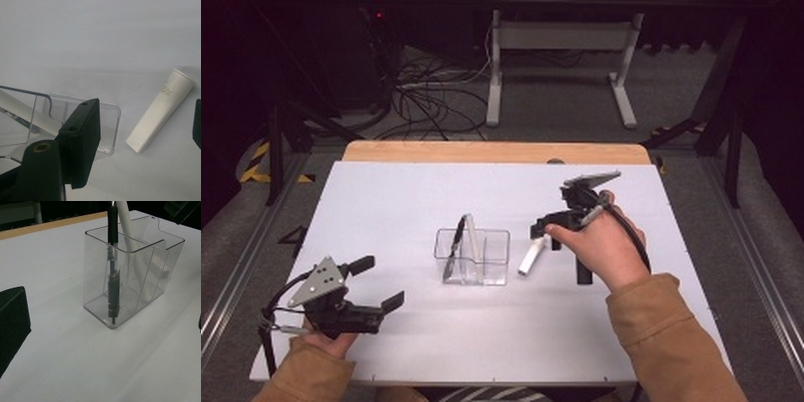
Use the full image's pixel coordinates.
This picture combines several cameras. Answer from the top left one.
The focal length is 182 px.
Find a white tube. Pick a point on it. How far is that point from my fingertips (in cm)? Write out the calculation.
Where the fingertips would meet: pixel (141, 114), depth ≈ 11.2 cm
White tube: pixel (161, 110), depth ≈ 17.1 cm
Forward = object depth − fingertip depth = 17.1 − 11.2 = 5.9 cm
Right of the fingertips ≈ 2.3 cm
Down from the fingertips ≈ 0.0 cm
Distance = √(forward² + right² + down²) = √(5.9² + 2.3² + 0.0²) = 6.3 cm
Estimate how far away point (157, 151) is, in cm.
19.1
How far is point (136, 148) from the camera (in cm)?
18.0
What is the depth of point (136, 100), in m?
0.206
